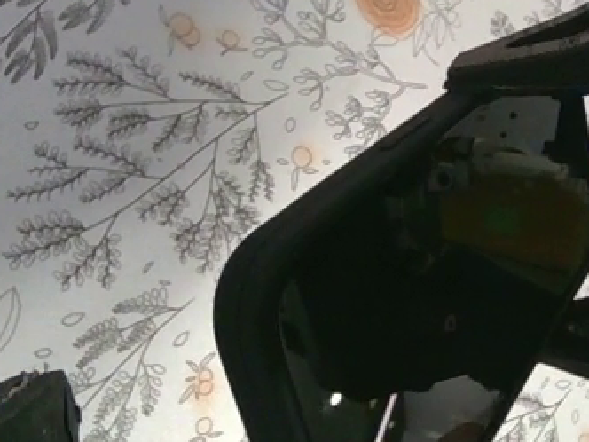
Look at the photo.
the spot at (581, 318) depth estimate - 210 mm.
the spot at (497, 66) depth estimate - 166 mm.
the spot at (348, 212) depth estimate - 139 mm.
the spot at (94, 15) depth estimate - 282 mm.
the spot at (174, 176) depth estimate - 288 mm.
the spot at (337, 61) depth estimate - 333 mm.
